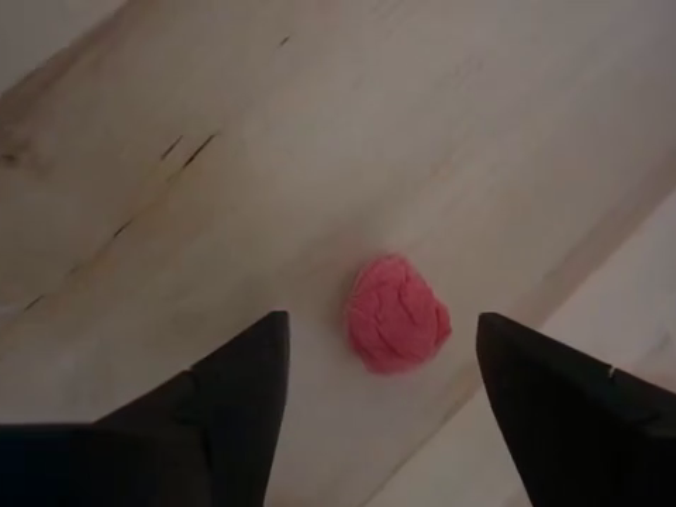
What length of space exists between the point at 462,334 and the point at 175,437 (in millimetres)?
112

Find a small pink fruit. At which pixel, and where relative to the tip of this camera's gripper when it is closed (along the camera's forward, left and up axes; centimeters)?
(397, 313), offset (1.3, -0.5, 0.4)

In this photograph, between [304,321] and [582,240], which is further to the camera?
[582,240]

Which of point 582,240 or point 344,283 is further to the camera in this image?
point 582,240

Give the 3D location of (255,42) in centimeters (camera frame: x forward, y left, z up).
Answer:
(11.0, 2.0, 5.1)

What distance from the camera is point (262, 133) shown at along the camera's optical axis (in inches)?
4.51

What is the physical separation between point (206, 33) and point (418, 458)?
0.456ft

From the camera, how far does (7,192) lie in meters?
0.098

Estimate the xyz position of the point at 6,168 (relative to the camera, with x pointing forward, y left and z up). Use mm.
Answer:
(97, 71, 18)

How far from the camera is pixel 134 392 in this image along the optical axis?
11.4cm

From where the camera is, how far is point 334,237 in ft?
0.413

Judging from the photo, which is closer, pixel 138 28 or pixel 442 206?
pixel 138 28

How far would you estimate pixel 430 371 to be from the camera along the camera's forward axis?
145mm

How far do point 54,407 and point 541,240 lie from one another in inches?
5.87

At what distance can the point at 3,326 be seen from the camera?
0.102 meters

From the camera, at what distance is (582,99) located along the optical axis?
14.8 cm

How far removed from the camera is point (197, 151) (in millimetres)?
110

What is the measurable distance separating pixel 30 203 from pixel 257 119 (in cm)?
5.4
